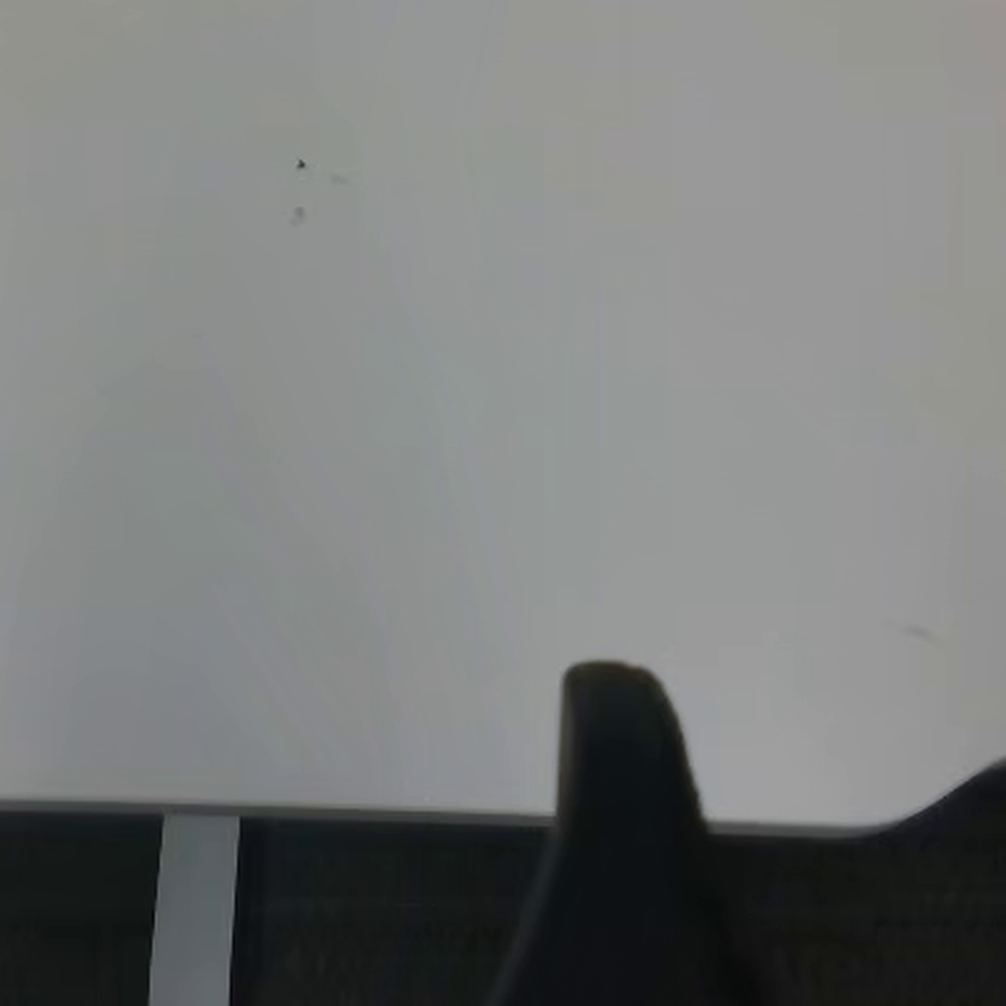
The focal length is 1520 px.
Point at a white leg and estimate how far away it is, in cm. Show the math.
Position in the image: (195, 894)
Edges: (156, 909), (233, 913)
Span in pixels = sqrt((233 - 156)^2 + (913 - 909)^2) = 77 px
Real span: about 6.2 cm
Depth = focal length * real span / span in pixels = 1520 * 6.2 / 77 = 122.4 cm
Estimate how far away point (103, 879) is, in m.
1.26
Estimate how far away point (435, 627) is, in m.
0.47
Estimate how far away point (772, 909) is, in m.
1.25
